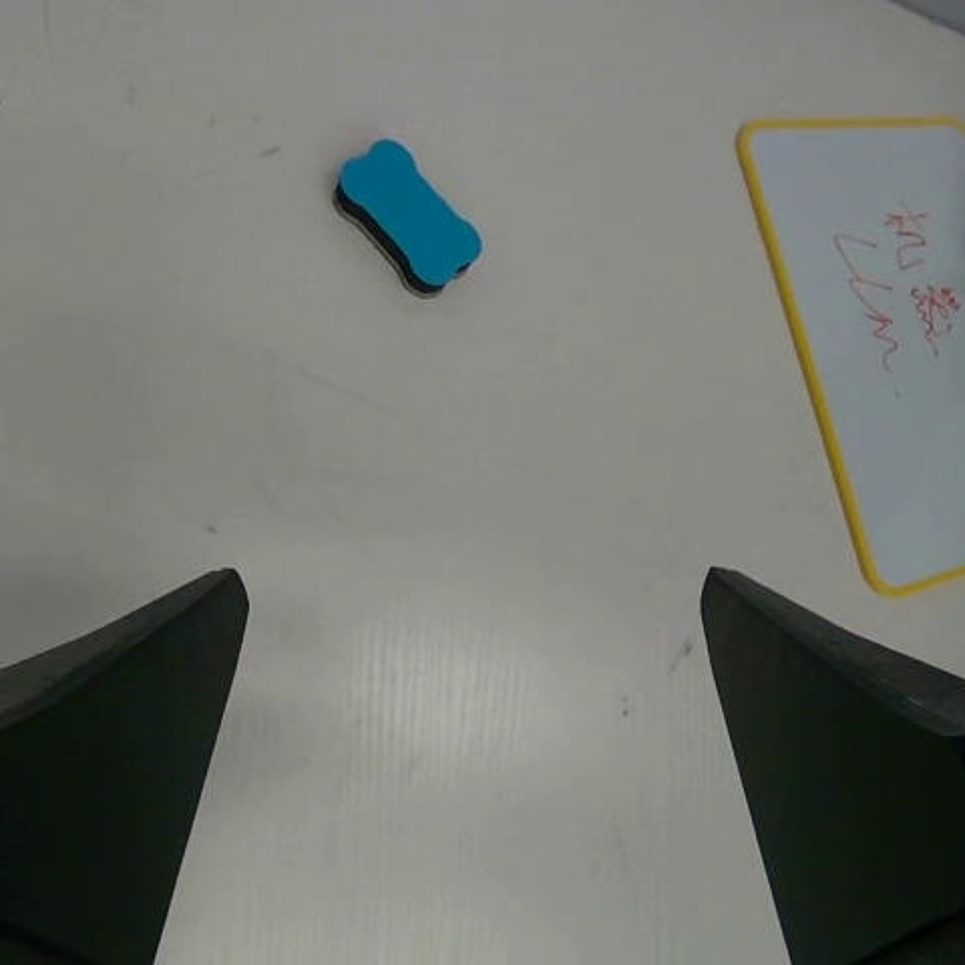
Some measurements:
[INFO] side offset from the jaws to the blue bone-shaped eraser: Left by 4.2 centimeters.
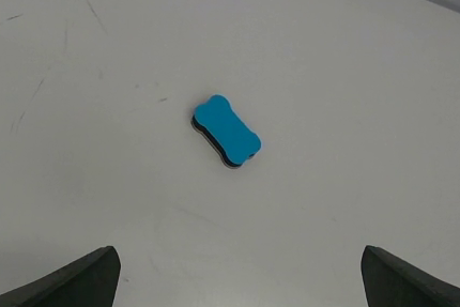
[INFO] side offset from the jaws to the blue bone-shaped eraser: Left by 2.6 centimeters.
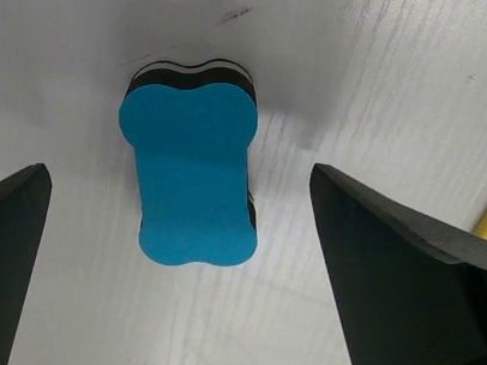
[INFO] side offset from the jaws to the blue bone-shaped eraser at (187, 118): Right by 0.3 centimeters.
